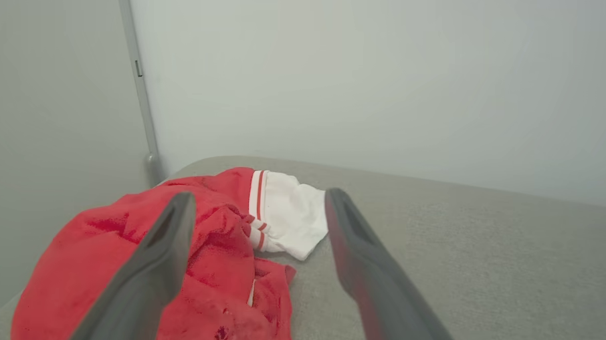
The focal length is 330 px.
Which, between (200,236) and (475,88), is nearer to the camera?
(200,236)

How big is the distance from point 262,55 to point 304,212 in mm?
414

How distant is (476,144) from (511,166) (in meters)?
0.073

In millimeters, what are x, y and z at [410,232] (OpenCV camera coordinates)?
(112, 66, 354)

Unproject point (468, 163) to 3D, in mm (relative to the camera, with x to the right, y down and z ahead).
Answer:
(303, -11, 629)

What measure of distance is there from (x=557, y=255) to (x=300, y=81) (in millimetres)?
484

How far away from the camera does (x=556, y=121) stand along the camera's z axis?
0.565 m

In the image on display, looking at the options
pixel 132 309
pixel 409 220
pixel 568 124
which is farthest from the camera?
pixel 568 124

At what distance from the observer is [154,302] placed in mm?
73

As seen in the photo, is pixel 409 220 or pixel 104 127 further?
pixel 104 127

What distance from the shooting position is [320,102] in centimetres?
65.8

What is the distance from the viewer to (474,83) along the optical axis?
574 millimetres

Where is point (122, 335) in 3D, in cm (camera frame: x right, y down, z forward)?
(-3.5, 3.3, 6.0)

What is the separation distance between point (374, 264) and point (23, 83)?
0.648 metres

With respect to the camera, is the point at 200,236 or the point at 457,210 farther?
the point at 457,210

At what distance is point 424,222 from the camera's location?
1.211 ft

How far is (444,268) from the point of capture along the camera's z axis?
0.304 m

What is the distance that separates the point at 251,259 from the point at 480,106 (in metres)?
0.503

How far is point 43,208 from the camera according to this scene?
55.3 centimetres

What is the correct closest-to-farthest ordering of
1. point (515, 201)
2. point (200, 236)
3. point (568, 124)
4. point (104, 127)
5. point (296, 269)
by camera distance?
point (200, 236)
point (296, 269)
point (515, 201)
point (568, 124)
point (104, 127)

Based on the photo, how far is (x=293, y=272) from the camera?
0.277 meters

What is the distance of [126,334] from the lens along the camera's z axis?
61 mm

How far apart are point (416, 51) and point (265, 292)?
49.3 centimetres
